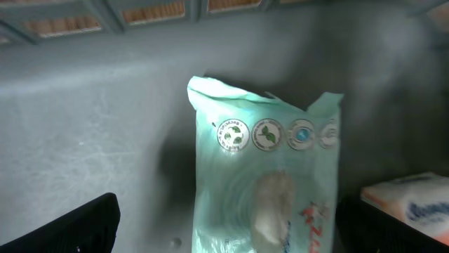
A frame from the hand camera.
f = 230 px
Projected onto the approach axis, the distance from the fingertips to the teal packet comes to 19 millimeters.
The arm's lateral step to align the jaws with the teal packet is 20 millimeters right.
